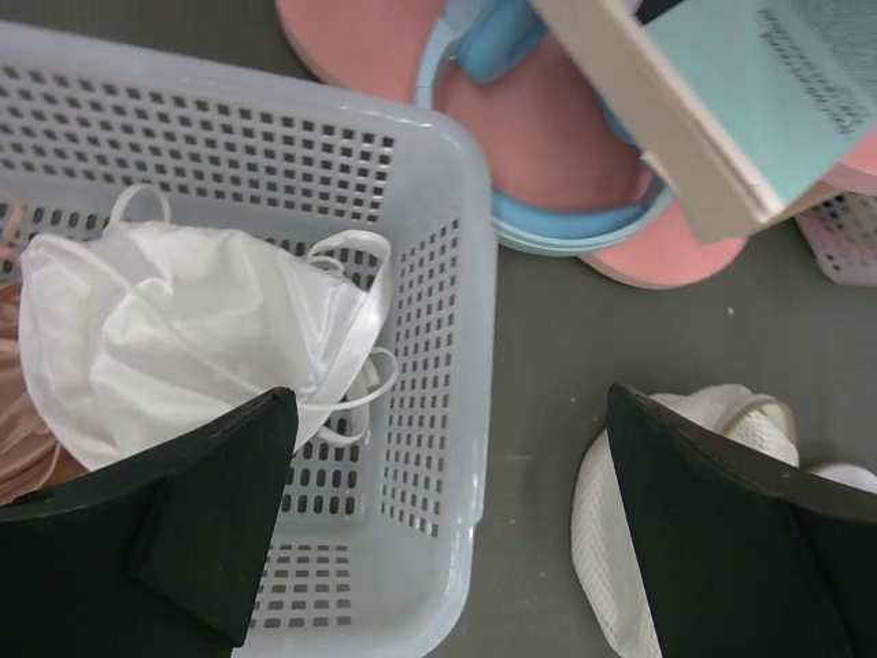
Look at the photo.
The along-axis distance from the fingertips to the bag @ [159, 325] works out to 0.088 m.
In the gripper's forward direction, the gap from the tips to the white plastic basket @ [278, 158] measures 0.181 m.
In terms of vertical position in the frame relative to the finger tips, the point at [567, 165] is further up.
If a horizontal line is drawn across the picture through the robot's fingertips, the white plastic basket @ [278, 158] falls above it.
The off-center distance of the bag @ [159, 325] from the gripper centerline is 0.143 m to the left.
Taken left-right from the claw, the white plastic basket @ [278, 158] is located 0.095 m to the left.
